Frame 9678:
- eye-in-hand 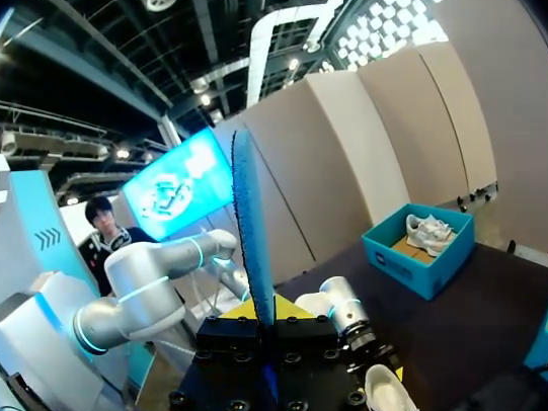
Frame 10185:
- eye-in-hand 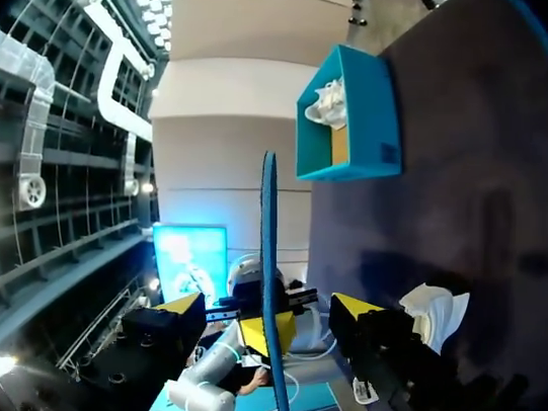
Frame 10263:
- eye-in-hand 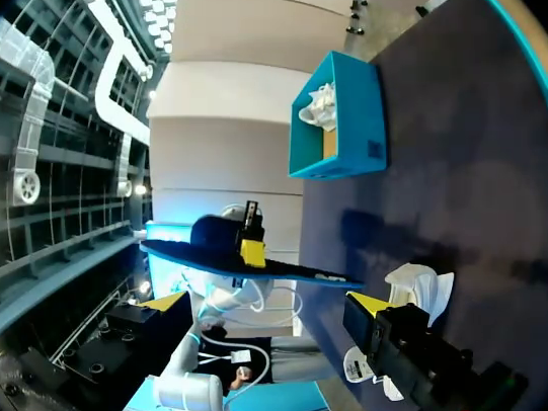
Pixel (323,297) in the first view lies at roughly 0.551 m from the camera.
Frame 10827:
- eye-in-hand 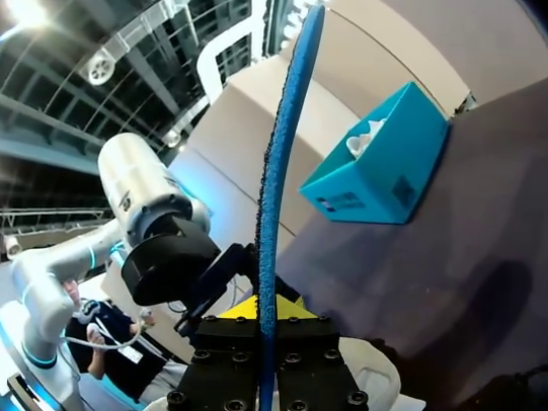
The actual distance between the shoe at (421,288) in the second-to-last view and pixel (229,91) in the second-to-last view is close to 1.908 m.
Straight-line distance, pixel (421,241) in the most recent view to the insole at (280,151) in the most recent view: 0.286 m.
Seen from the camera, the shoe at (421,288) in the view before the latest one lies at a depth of 0.244 m.
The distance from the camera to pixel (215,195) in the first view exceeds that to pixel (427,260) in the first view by 1.063 m.
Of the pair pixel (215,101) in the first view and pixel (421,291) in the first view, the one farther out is pixel (215,101) in the first view.
